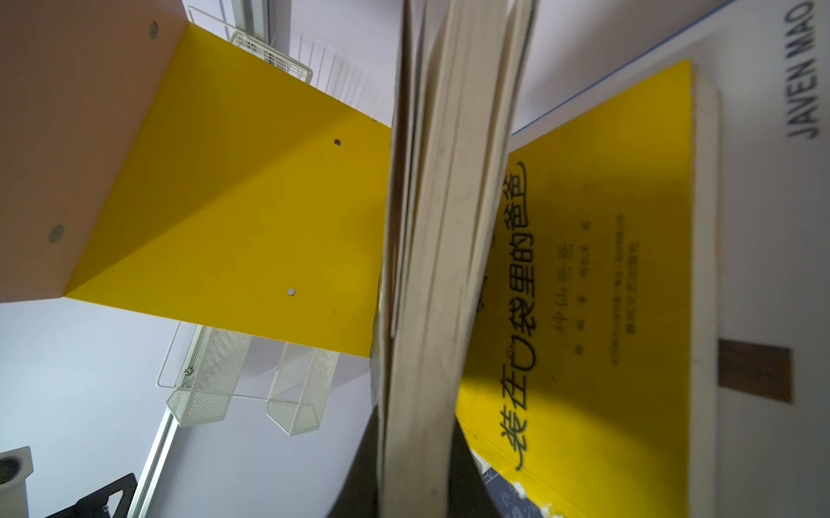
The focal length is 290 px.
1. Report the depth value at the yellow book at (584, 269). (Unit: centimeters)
10.8
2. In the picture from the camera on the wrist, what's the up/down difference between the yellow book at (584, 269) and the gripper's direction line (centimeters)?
up by 3.3
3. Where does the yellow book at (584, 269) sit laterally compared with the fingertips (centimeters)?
right by 6.6
